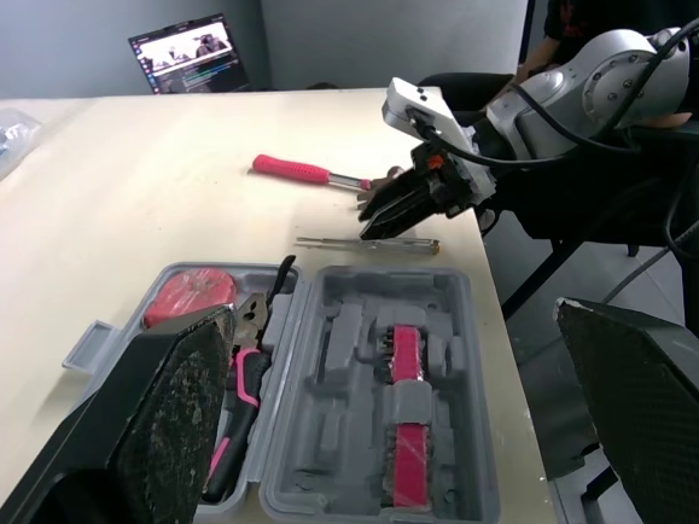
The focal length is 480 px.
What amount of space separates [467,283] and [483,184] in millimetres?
75

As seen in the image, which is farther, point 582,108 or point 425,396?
point 582,108

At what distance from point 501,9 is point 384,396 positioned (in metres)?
0.916

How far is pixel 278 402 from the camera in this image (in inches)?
10.99

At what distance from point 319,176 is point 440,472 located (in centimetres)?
34.1

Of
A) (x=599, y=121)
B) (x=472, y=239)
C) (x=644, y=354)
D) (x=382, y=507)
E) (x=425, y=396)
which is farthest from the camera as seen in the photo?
(x=472, y=239)

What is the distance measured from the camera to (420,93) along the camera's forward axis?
1.113 ft

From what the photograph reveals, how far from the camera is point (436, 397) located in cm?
27.8

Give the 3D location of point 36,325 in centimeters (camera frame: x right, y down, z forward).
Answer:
(-23.9, 4.9, 36.3)

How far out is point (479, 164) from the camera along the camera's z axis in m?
0.330

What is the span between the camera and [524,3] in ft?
3.043

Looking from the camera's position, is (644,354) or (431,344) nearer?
(644,354)

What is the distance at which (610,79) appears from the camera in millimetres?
304

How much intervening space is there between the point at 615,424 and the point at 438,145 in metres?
0.273

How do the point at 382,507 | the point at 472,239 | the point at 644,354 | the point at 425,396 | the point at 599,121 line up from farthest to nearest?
1. the point at 472,239
2. the point at 599,121
3. the point at 425,396
4. the point at 382,507
5. the point at 644,354

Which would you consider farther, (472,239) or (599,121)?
(472,239)

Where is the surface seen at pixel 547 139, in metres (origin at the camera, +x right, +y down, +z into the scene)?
(0.141, -0.087, 0.336)

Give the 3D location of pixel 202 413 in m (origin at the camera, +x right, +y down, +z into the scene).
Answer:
(-0.025, 0.026, 0.082)

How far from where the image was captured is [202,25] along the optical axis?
3.052 feet

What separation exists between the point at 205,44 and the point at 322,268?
77.2cm

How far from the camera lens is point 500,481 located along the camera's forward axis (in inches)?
9.63

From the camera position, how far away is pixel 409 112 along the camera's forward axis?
0.325 meters

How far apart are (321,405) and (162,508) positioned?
0.723 ft
